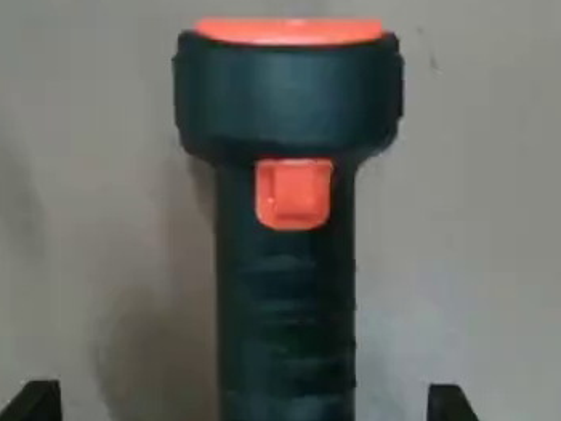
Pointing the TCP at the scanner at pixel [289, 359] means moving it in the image up.
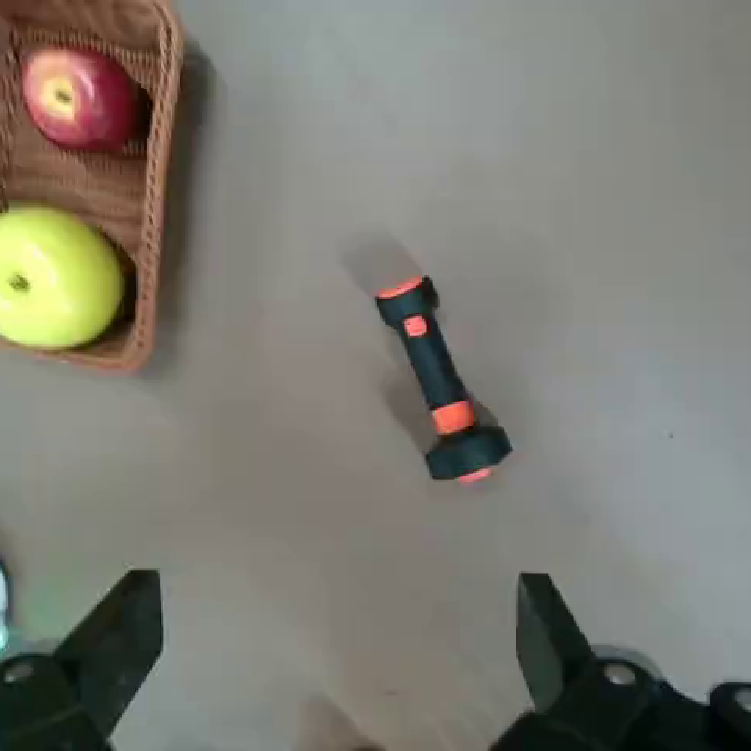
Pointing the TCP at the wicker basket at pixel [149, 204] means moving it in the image up.
